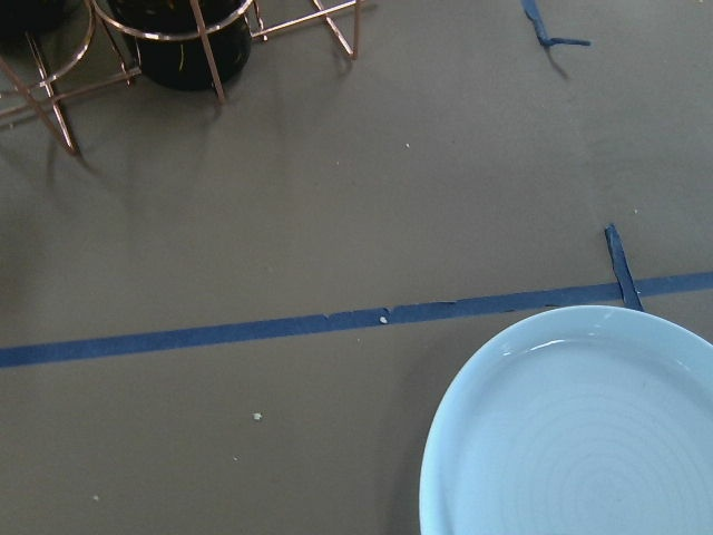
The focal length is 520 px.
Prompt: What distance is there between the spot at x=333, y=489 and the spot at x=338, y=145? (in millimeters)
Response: Approximately 187 mm.

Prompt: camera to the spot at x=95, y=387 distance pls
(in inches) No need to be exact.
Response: It's about 10 in away.

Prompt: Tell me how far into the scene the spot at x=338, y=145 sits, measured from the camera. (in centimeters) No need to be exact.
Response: About 30 cm from the camera.

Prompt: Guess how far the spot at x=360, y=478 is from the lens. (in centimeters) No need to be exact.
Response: Maybe 24 cm.

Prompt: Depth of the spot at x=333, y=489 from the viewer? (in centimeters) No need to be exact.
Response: It's 24 cm away.

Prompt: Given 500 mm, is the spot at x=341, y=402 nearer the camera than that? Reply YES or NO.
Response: YES

